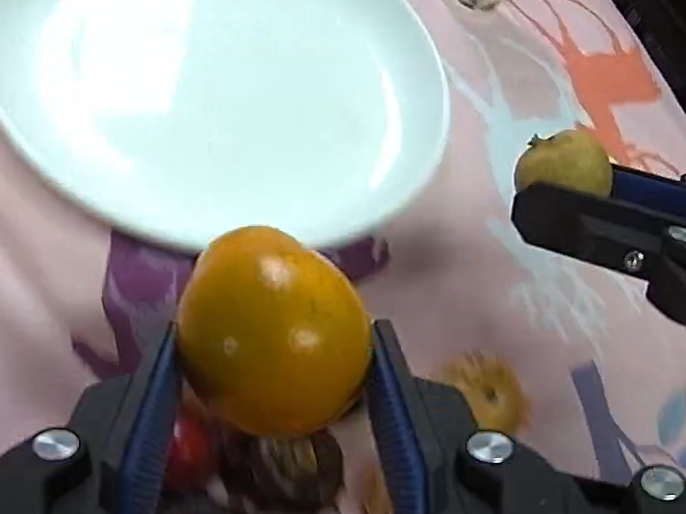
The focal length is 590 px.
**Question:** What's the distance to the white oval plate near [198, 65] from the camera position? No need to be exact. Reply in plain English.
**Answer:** The camera sees the white oval plate near [198, 65] at a depth of 318 millimetres.

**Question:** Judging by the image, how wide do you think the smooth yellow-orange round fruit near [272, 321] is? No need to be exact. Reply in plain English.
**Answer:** The smooth yellow-orange round fruit near [272, 321] has a width of 38 millimetres.

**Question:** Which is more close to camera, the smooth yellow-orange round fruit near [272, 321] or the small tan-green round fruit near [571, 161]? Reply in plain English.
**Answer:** Between the smooth yellow-orange round fruit near [272, 321] and the small tan-green round fruit near [571, 161], the one closer to the camera is the smooth yellow-orange round fruit.

